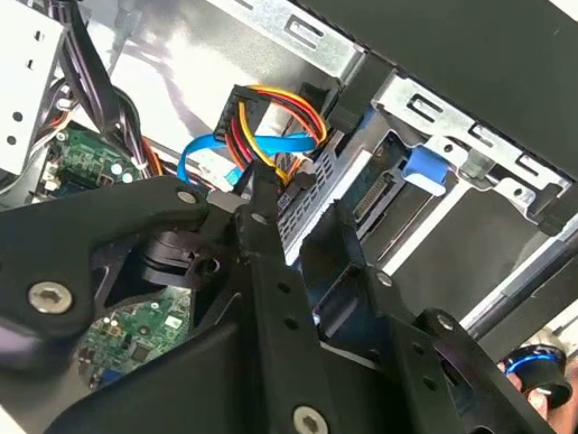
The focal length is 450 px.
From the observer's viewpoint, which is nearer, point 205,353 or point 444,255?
point 205,353

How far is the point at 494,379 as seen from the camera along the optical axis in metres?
0.103

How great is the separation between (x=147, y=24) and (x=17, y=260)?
26.2 centimetres

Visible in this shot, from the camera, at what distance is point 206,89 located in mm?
310

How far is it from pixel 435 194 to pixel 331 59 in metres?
0.068

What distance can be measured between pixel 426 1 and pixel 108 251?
0.358 feet

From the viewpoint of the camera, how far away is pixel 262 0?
0.130 meters

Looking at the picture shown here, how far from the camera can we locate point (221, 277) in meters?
0.107

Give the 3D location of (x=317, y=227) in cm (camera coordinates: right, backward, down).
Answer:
(0.9, -14.8, 0.3)

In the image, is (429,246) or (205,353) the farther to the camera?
(429,246)

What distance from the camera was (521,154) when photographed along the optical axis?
158 mm

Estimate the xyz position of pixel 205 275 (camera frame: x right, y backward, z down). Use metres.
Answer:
(-0.020, -0.106, 0.014)

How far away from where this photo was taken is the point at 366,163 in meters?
0.181

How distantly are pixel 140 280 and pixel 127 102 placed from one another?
0.177m

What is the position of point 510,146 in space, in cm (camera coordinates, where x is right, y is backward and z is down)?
(7.6, -15.6, -2.4)

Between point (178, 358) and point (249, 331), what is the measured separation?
0.046 feet

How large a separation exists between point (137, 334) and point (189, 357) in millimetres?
363

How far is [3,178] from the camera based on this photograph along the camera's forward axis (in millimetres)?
311

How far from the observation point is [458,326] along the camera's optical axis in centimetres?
12.2

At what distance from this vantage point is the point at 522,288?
0.616ft

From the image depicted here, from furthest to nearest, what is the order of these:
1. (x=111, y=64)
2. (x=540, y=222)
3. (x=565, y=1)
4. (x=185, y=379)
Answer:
(x=565, y=1), (x=111, y=64), (x=540, y=222), (x=185, y=379)

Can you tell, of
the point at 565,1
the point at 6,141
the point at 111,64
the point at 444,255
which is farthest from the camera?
the point at 565,1

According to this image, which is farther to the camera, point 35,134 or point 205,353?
point 35,134
